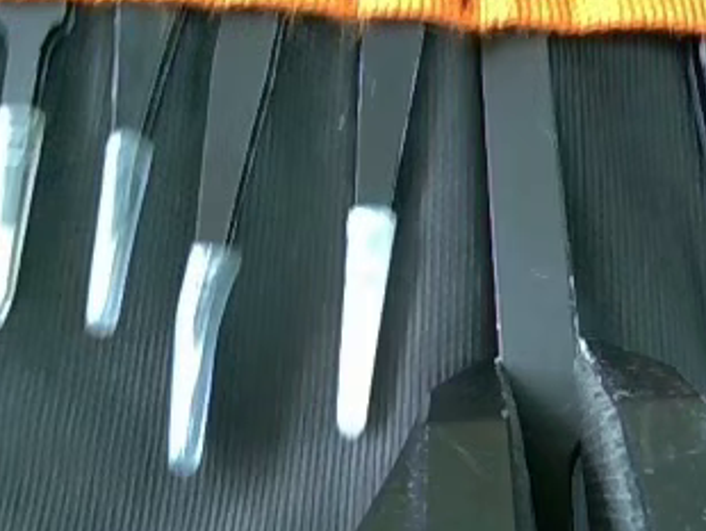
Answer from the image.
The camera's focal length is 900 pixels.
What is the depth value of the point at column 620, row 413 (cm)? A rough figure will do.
7 centimetres
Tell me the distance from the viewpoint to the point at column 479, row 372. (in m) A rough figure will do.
0.10 metres
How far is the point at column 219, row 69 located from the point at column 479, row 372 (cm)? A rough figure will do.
5 centimetres
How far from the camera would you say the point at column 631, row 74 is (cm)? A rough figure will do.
12 centimetres
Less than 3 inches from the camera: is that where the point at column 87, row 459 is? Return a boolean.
False
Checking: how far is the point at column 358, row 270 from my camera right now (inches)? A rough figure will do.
4 inches
